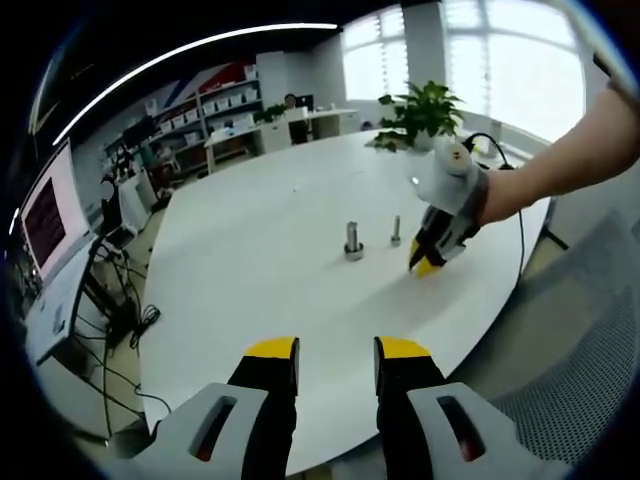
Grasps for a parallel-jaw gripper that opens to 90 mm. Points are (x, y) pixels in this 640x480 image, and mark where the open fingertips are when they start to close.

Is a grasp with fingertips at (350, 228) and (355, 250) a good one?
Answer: Yes

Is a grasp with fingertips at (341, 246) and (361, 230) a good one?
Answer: Yes

